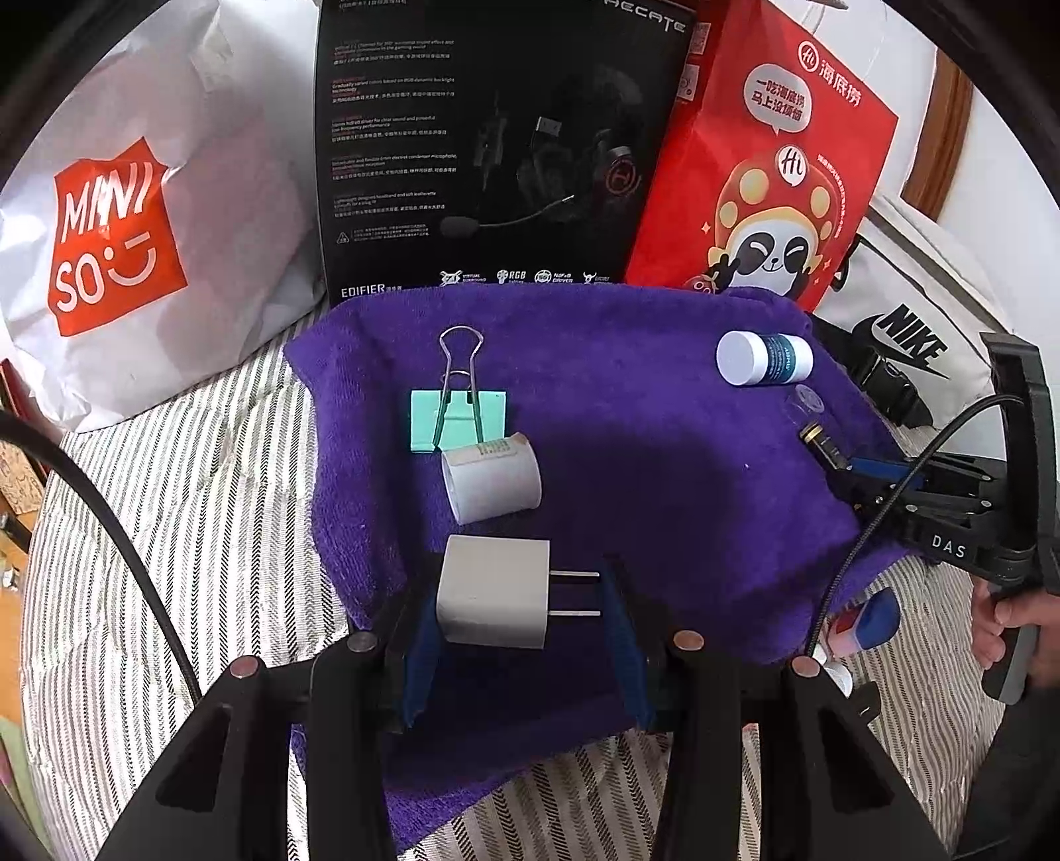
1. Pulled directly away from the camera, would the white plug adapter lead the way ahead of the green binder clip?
no
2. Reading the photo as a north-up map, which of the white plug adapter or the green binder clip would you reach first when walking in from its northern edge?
the green binder clip
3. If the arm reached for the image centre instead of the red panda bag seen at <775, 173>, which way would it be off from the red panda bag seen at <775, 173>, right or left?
left
